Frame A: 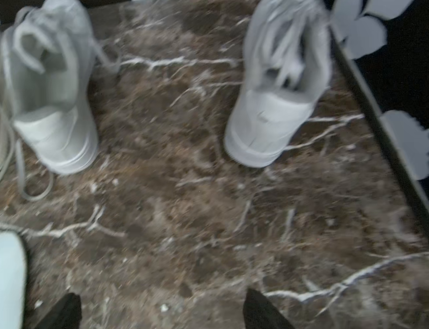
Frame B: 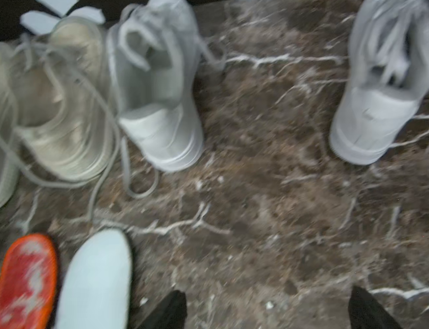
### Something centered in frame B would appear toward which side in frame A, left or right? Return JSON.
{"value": "left"}

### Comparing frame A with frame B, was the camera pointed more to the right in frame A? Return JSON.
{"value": "yes"}

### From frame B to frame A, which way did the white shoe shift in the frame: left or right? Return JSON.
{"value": "left"}

